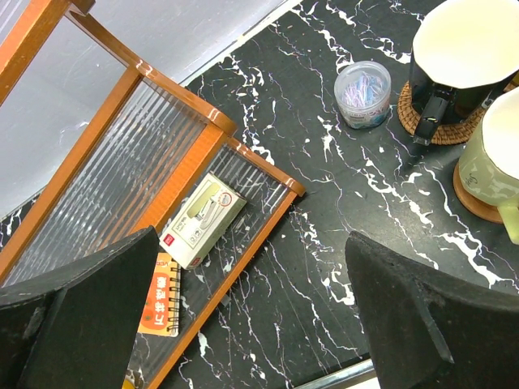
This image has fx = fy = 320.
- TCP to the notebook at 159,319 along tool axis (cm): 5.9
